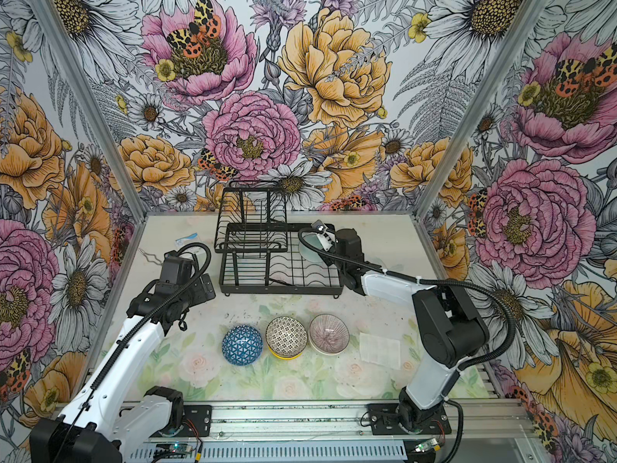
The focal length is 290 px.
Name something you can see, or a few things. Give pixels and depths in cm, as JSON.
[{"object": "pink striped ceramic bowl", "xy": [329, 335], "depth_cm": 87.2}, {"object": "brown patterned ceramic bowl", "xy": [286, 336], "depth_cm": 86.8}, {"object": "blue geometric patterned bowl", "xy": [240, 348], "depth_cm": 86.8}, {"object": "clear plastic compartment box", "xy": [378, 350], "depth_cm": 87.2}]
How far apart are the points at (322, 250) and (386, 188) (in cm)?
51.3
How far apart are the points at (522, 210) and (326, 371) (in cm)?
68.5
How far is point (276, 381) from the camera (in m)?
0.820
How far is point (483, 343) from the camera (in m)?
0.509
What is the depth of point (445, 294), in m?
0.549
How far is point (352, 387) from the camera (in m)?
0.811
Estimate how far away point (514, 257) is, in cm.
80.8
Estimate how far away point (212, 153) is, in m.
1.063
